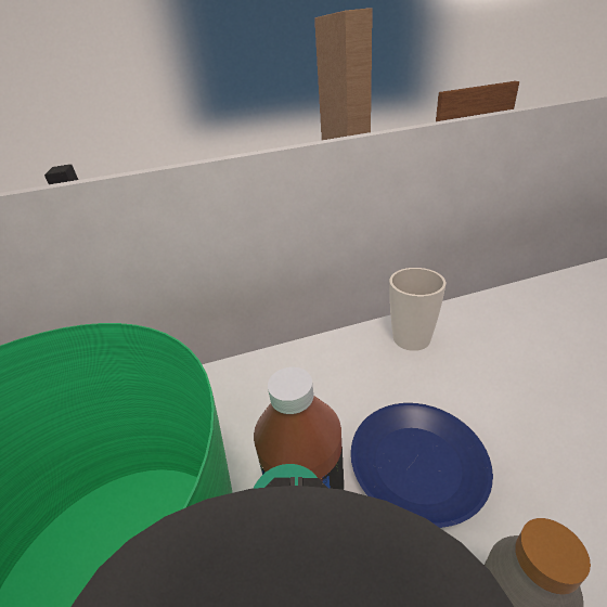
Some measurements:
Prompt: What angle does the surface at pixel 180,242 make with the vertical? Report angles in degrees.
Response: 0

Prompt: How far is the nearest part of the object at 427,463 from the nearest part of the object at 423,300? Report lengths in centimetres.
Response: 9.8

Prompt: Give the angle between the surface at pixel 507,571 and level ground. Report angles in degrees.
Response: 68

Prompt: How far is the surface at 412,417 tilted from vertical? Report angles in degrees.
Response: 64

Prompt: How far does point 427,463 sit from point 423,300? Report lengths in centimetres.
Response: 17.9

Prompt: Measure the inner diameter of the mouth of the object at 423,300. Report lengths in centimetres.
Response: 6.1

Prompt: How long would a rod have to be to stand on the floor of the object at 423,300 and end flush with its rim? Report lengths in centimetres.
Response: 9.1

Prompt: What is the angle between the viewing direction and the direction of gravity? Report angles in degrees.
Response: 55

